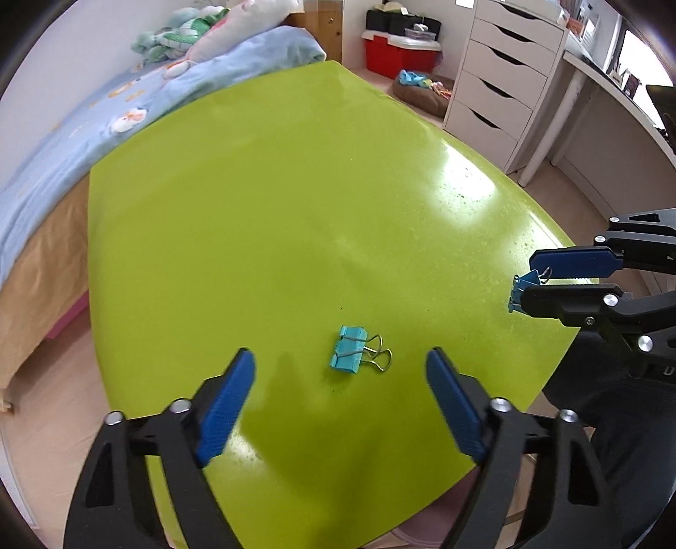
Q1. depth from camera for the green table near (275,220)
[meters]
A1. about 0.190 m

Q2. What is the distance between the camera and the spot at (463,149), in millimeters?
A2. about 255 mm

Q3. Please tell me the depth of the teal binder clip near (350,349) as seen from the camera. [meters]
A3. about 0.141 m

